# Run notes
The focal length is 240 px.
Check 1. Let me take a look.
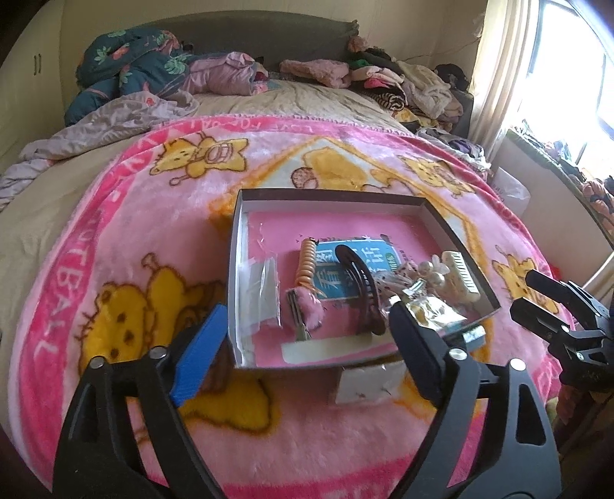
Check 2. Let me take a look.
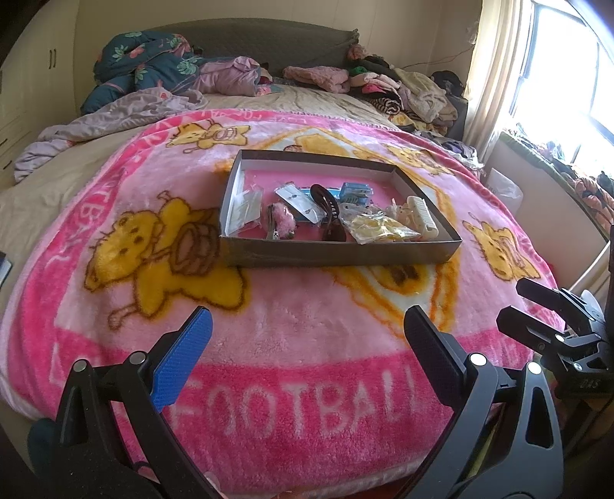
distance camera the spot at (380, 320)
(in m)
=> ~0.226 m
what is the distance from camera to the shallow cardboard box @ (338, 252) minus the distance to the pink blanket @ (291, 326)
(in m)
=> ~0.031 m
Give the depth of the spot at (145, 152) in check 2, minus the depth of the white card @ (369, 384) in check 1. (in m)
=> 0.230 m
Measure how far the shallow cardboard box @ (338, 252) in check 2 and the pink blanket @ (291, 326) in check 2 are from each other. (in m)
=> ~0.087 m
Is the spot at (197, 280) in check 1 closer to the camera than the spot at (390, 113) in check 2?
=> yes
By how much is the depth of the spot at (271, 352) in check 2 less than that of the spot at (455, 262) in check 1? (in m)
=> 0.069 m
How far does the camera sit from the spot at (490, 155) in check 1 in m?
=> ~1.277 m
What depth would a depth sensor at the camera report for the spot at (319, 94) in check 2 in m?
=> ~1.297 m
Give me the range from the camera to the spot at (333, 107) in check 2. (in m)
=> ~1.020 m
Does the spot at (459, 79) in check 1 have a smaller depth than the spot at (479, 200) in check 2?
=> no
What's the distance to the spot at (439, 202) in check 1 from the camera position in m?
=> ~0.438 m
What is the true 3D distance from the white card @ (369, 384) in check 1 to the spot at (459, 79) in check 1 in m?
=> ~2.315 m
